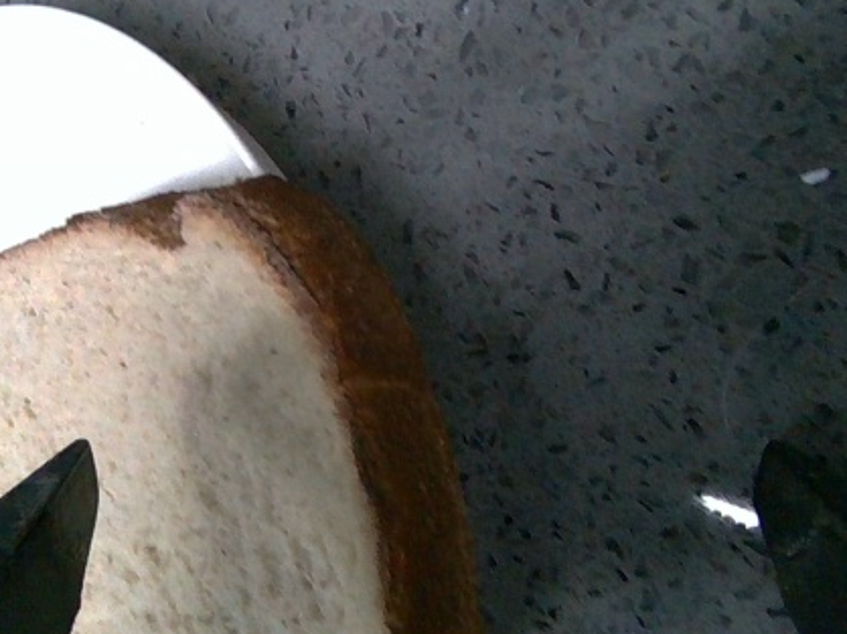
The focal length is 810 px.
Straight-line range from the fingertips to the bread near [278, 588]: 1 in.
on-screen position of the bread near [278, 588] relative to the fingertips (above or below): Below.
